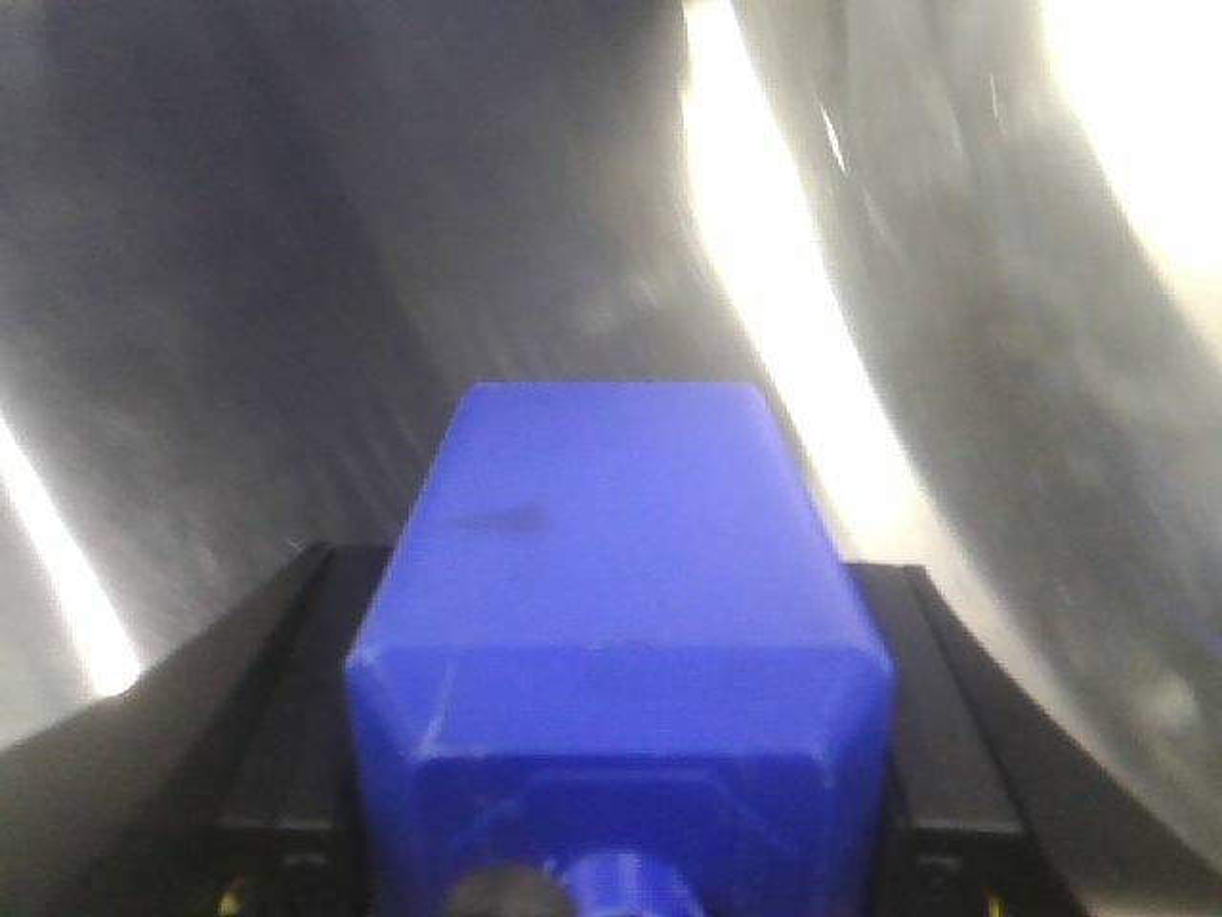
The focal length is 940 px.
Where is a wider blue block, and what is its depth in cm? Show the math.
Location: (617, 654)
Endpoints: (354, 650), (883, 650)
Size in the image = 883 - 354 = 529 px
Physical size ~ 4.1 cm
Distance from the camera = focal length * physical size / size in the image = 940 * 4.1 / 529 = 7.3 cm
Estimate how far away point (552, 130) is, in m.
0.317
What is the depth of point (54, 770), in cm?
6.7
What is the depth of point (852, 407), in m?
0.285
